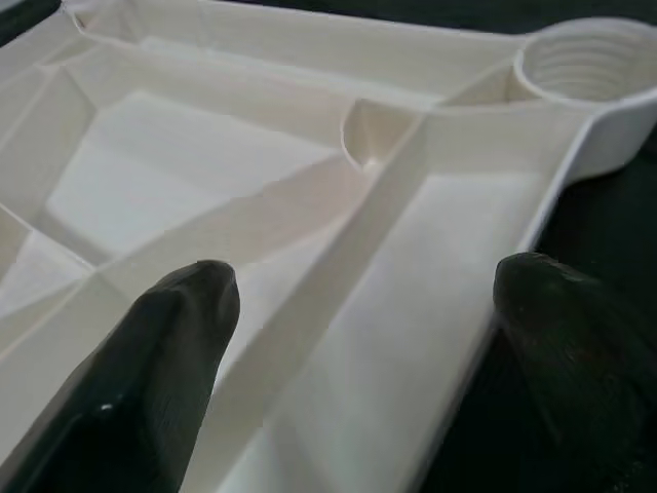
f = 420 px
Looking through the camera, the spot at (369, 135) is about 19.1 cm away.
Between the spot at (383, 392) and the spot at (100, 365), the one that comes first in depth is the spot at (100, 365).
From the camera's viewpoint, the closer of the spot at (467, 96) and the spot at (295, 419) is the spot at (295, 419).
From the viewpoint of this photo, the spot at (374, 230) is 16.1 cm away.
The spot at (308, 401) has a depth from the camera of 13.3 cm.
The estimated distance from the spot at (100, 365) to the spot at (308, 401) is 8.3 cm.
